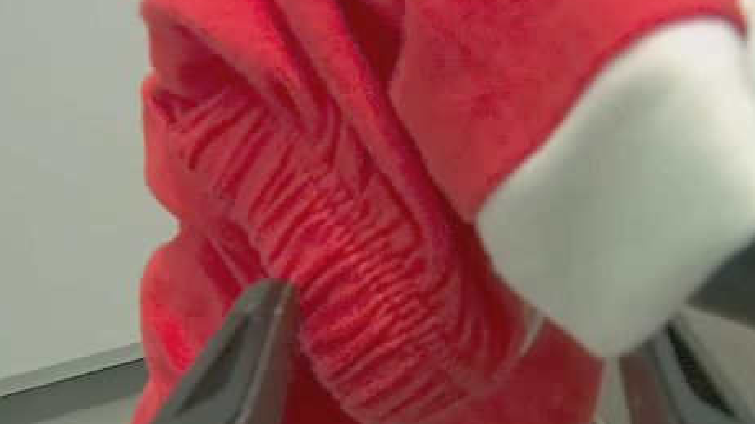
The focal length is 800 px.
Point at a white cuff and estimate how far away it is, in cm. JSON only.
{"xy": [654, 186], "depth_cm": 7.5}
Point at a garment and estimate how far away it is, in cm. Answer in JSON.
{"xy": [457, 120], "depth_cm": 8.4}
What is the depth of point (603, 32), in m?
0.074
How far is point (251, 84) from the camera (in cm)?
10.8
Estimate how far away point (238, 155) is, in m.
0.111
